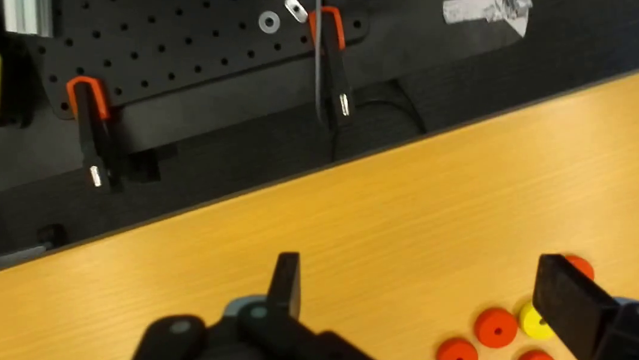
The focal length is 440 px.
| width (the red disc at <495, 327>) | 4 centimetres |
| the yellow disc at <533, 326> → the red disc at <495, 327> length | 4 centimetres |
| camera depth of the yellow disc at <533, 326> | 40 centimetres |
